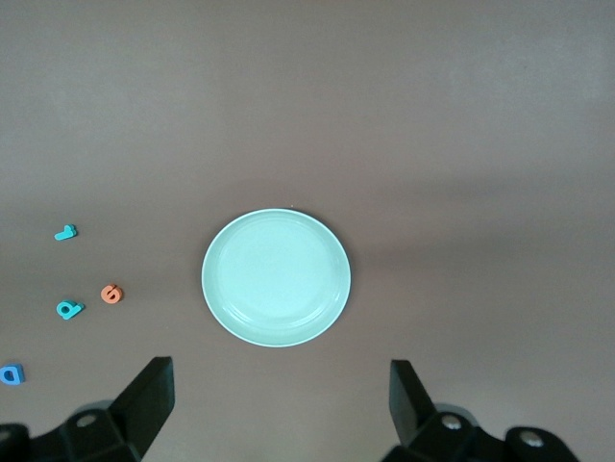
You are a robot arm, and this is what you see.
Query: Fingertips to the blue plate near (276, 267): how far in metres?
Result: 0.342 m
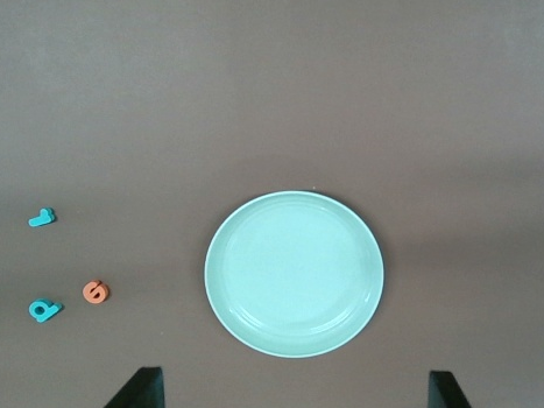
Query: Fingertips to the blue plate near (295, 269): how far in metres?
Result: 0.347 m
